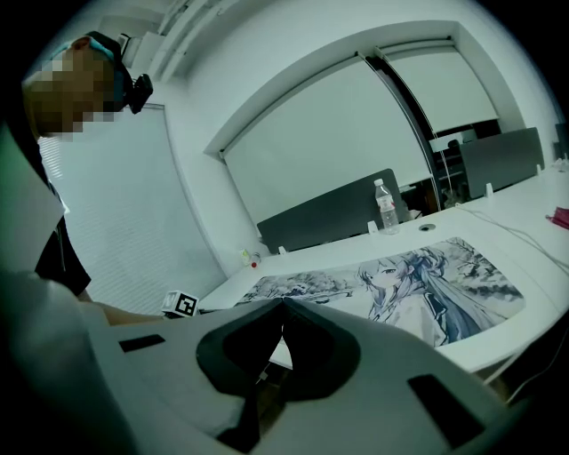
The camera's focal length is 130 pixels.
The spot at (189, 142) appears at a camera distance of 84.4 cm.
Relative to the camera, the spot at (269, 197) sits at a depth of 97.3 cm.
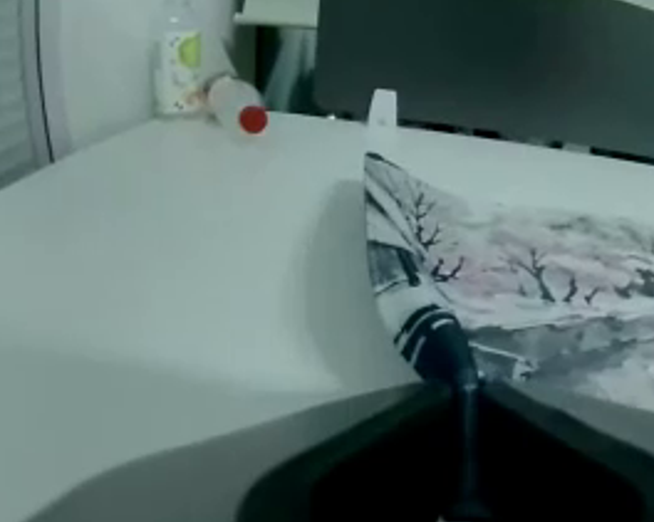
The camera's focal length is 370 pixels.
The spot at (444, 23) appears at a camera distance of 43.5 cm.
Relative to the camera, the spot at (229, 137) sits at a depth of 48.0 cm.
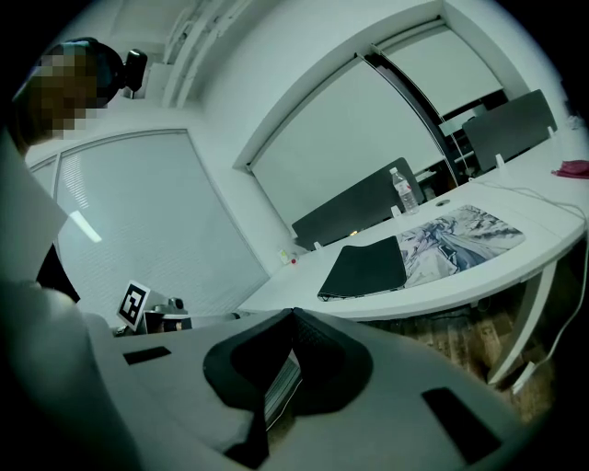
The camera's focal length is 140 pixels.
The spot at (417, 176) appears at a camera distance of 62.6 cm.
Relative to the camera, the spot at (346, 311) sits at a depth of 29.6 cm.
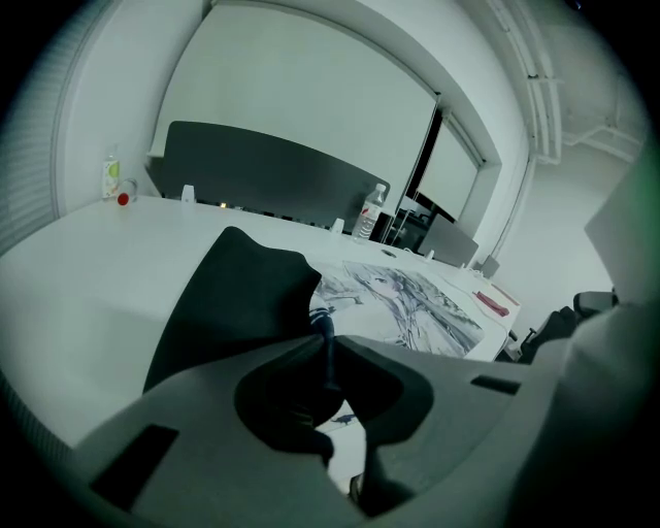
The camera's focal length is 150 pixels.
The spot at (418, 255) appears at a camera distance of 82.4 cm.
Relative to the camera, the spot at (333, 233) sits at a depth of 57.9 cm.
